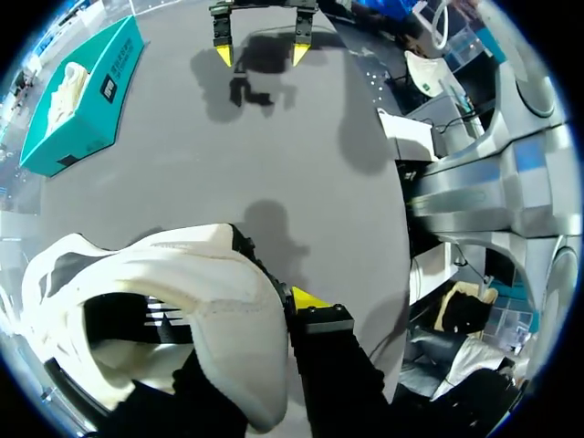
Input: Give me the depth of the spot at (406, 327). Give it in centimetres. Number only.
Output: 37.5
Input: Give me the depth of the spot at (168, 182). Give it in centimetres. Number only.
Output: 28.8
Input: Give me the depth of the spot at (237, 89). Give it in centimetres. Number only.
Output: 32.2
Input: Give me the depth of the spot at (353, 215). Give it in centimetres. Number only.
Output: 35.5
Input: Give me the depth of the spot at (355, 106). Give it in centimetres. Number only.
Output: 37.7
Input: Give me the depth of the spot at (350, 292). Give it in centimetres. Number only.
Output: 34.5
